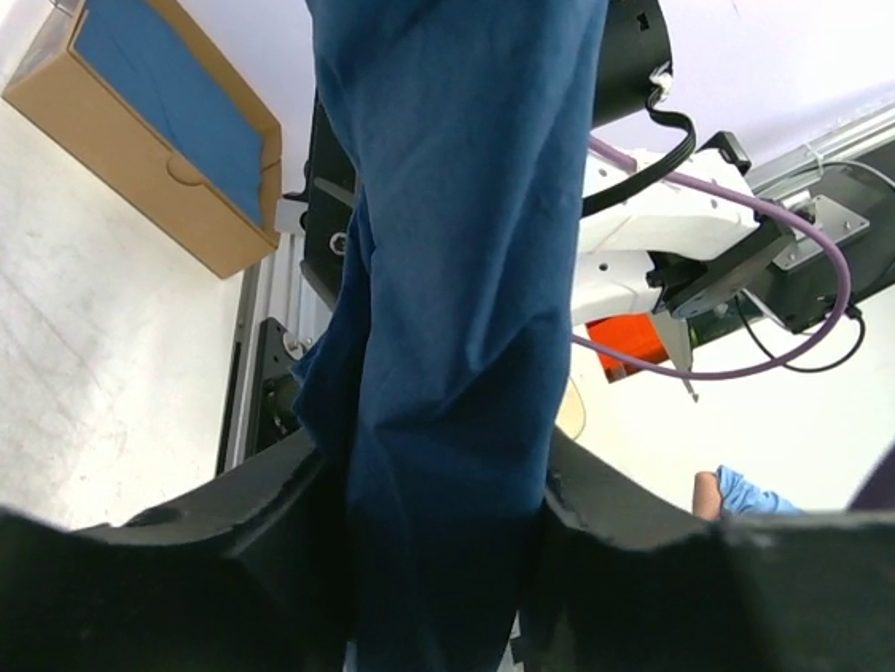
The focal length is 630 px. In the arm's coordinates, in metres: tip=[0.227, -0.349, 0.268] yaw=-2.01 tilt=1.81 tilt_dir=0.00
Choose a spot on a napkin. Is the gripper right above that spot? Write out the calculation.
Napkin: at (451, 253)
Spot straight below the gripper: left of the image
Error right in the image ≈ -0.044 m, ignoring height (the point only appears right of the landing spot because of the viewpoint)
Error up in the image ≈ -0.066 m
Image right, in the arm's axes = (cos(yaw), sin(yaw)) = (cos(-2.01), sin(-2.01)) = (-0.425, -0.905)
Image up, in the arm's axes = (-sin(yaw), cos(yaw)) = (0.905, -0.425)
Move = error right · image right + error up · image up = -0.044 · (-0.425, -0.905) + (-0.066) · (0.905, -0.425) = (-0.041, 0.068) m
Target = tip + move = (0.227, -0.349) + (-0.041, 0.068) = (0.186, -0.281) m
Length of the move = √((-0.041)² + 0.068²) = 0.079 m
Lined up (within 0.02 m)? 0.079 ≥ 0.02, so no
